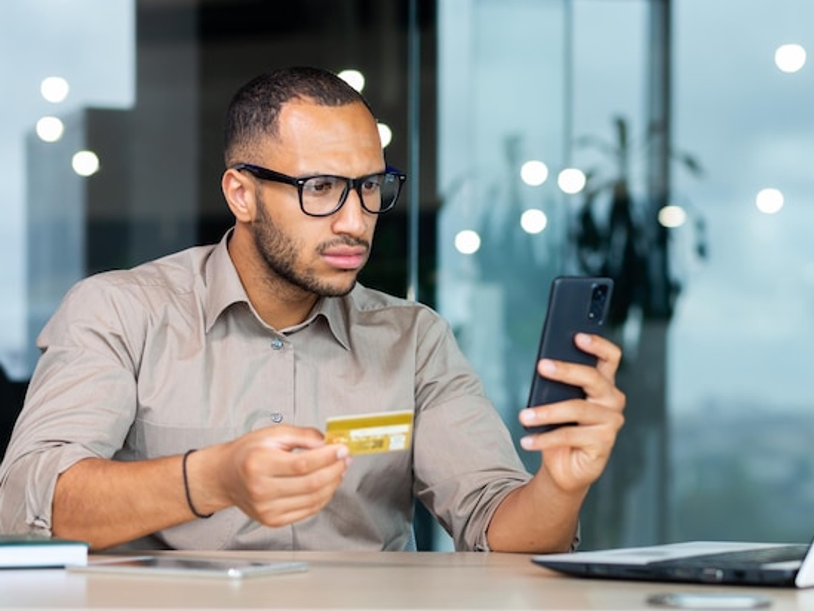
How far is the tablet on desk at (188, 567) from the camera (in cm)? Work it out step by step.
Endpoints: (89, 562), (303, 571)
Real span ≈ 14.5 cm
Span in the image = √((303 − 89)² + (571 − 562)²) = 214 px
Focal length ≈ 2380 px
Distance = focal length × real span / span in the image = 2380 × 14.5 / 214 = 161.3 cm
